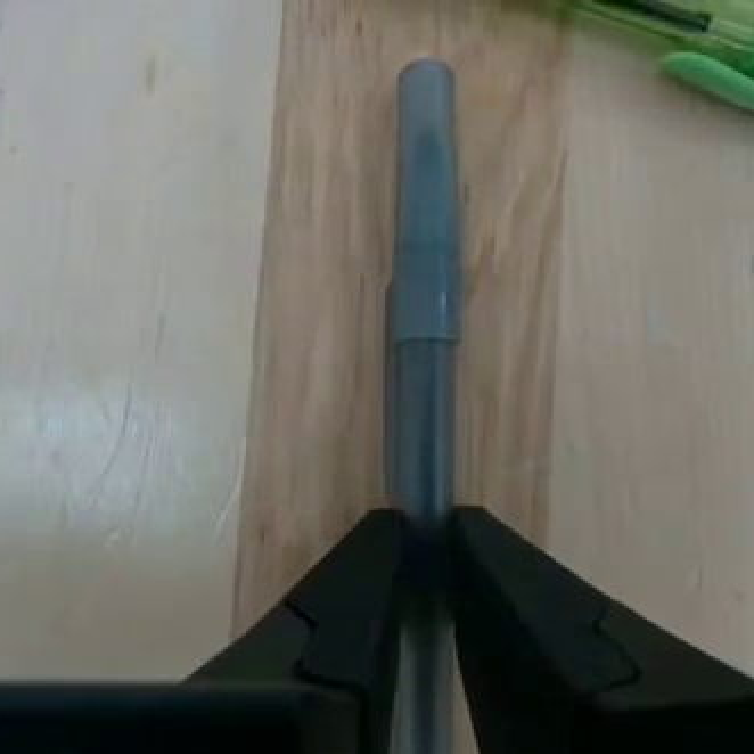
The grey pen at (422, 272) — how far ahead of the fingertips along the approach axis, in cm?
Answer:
0.6 centimetres
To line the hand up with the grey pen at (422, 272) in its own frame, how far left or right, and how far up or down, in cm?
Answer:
0.2 centimetres left and 3.9 centimetres up
